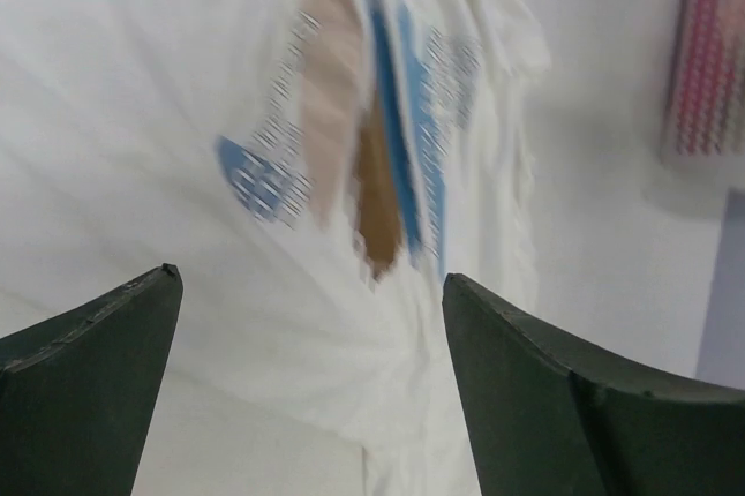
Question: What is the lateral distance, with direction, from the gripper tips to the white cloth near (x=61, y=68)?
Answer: left by 126 millimeters

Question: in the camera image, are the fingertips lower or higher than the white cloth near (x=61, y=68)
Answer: lower

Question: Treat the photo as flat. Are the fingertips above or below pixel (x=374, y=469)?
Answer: above

